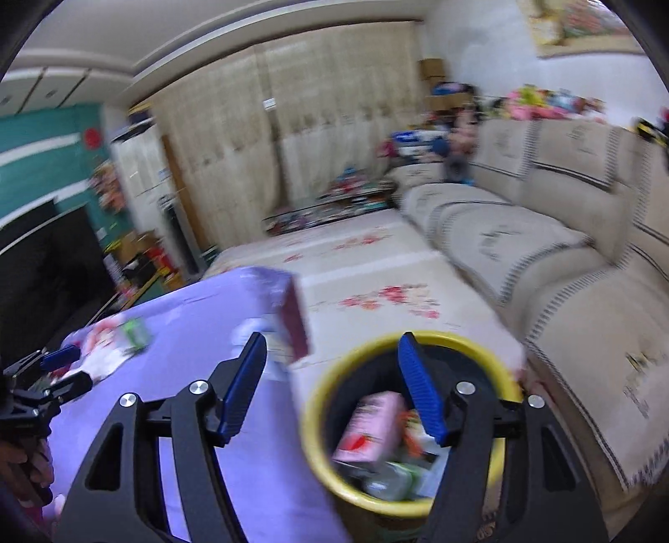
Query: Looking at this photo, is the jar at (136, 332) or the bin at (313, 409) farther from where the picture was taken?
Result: The jar is the more distant one.
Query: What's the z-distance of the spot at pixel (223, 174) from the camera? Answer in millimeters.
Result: It's roughly 2507 millimetres from the lens.
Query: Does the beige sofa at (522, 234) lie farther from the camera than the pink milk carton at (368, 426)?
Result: yes
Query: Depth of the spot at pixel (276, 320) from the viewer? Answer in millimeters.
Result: It's roughly 386 millimetres from the lens.
